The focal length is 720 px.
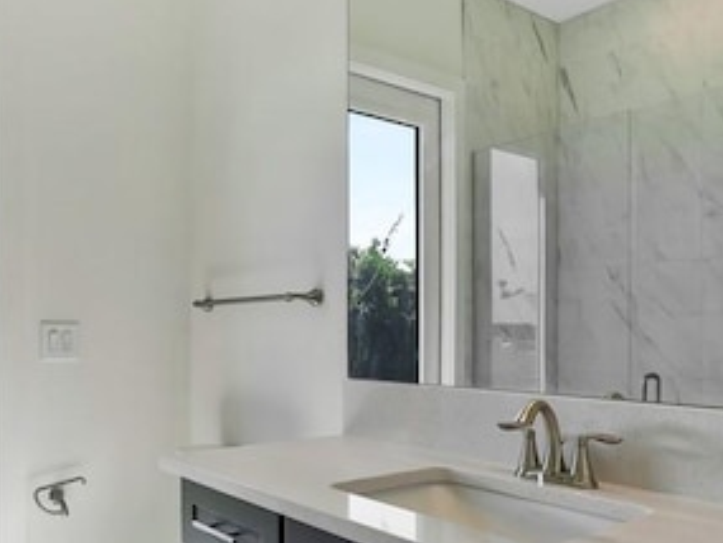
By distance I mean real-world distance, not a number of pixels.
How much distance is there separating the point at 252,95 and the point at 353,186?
586 millimetres

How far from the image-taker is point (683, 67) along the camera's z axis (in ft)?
4.38

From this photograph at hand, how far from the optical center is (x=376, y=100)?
184 cm

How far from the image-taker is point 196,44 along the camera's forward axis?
252 centimetres

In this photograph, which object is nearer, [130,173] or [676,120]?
[676,120]

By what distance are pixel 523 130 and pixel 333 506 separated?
0.87 m

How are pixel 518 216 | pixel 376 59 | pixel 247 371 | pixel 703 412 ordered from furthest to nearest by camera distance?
pixel 247 371 → pixel 376 59 → pixel 518 216 → pixel 703 412

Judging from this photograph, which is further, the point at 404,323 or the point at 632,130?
the point at 404,323

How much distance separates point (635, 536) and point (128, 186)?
1.87 m

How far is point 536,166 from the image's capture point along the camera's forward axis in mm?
1532

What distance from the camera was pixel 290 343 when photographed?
6.72 ft

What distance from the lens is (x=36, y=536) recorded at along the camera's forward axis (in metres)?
2.00

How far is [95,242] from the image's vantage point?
2221mm

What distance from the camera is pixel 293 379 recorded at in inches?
79.8

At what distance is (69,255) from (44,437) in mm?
575

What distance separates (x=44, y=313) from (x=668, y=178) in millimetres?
1693

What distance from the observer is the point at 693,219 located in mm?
1300

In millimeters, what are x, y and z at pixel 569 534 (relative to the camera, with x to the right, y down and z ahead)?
(332, 435, 1206)

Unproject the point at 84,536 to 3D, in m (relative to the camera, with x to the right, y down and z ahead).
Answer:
(-0.88, 0.84, 2.11)

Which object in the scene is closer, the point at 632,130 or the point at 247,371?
the point at 632,130

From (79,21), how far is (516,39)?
1419 mm

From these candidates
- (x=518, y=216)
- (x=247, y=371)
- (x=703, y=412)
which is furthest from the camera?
(x=247, y=371)

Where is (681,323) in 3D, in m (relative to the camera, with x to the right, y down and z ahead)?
(0.53, 0.09, 1.30)
